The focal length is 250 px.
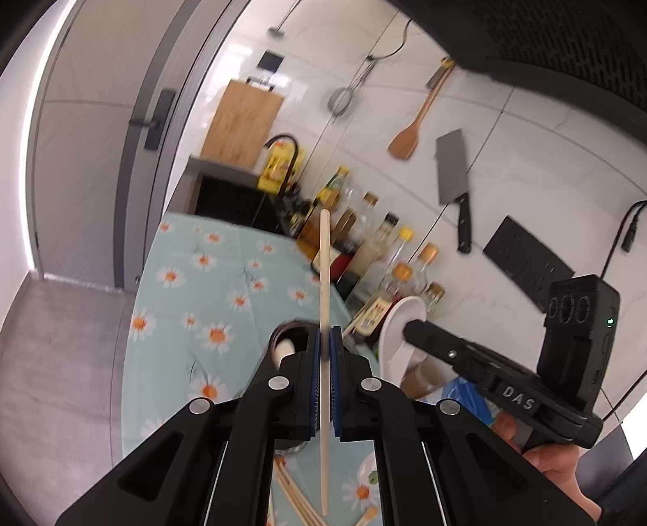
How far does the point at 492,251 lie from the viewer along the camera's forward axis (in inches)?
15.58

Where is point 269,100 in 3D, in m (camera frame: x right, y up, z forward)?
(-0.230, 0.687, 0.893)

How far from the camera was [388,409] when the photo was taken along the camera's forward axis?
0.065 meters

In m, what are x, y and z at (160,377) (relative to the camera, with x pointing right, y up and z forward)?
(-0.226, -0.154, 0.270)

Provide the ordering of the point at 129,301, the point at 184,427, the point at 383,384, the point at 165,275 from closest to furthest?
the point at 184,427 → the point at 383,384 → the point at 165,275 → the point at 129,301

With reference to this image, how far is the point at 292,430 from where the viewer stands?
6.4cm

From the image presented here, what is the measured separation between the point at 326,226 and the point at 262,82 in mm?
1050

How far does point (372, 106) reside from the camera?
0.790 m

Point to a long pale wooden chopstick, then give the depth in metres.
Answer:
(325, 309), 0.131 metres

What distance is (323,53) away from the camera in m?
0.828

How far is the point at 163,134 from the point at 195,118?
0.516 feet

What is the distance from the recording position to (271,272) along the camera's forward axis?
1.992 ft

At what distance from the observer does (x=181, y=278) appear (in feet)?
1.447

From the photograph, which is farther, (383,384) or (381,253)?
(381,253)

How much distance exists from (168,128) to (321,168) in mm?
705

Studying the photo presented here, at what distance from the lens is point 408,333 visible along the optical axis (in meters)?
0.170

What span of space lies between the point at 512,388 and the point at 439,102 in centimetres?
70.8

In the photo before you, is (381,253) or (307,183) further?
(307,183)
